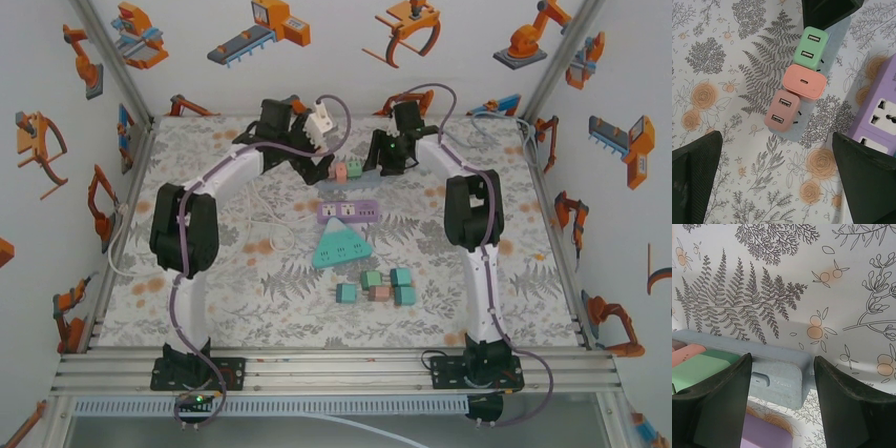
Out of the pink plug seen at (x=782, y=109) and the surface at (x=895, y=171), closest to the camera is the surface at (x=895, y=171).
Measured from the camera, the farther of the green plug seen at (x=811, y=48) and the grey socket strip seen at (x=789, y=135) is the grey socket strip.
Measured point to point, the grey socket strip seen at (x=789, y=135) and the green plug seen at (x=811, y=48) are 10.4 cm apart.
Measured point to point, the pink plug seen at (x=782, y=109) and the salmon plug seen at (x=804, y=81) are 3.7 cm apart.
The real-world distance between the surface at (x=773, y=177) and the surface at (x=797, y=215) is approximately 5.9 cm.
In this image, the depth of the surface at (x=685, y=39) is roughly 27.5 cm.
